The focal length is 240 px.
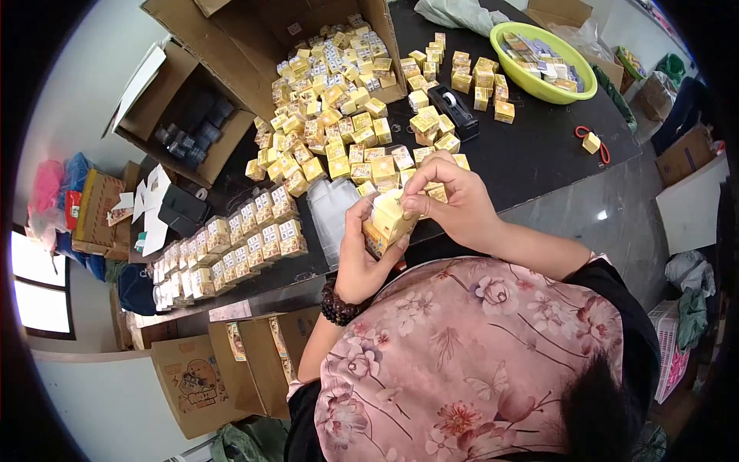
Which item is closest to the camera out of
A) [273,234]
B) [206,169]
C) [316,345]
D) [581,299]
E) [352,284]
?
[581,299]

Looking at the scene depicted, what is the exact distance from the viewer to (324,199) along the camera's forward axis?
0.536 m

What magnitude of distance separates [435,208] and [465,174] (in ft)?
0.155

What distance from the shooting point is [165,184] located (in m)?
0.836

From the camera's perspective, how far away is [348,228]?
280mm

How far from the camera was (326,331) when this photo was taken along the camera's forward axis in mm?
314

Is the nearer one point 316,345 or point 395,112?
point 316,345

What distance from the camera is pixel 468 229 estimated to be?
235 mm

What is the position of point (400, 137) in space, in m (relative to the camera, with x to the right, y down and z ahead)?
(0.062, -0.247, 0.556)

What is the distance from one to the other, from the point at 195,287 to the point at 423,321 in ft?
2.015

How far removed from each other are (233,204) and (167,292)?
391 millimetres

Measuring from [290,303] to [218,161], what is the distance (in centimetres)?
90.8

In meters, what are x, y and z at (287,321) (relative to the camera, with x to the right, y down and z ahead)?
(-0.312, 0.303, 0.755)

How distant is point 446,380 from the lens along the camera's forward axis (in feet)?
0.577

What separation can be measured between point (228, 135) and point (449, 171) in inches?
34.22

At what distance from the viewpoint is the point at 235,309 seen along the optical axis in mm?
1307

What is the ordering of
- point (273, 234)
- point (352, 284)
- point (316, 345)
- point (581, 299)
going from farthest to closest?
point (273, 234) > point (316, 345) > point (352, 284) > point (581, 299)

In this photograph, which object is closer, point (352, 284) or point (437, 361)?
point (437, 361)

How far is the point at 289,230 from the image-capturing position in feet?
1.730

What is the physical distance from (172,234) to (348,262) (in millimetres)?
864

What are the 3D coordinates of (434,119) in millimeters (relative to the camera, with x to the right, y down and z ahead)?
(130, -255, 461)

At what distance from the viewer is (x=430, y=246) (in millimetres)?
539

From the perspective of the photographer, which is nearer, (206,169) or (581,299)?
(581,299)
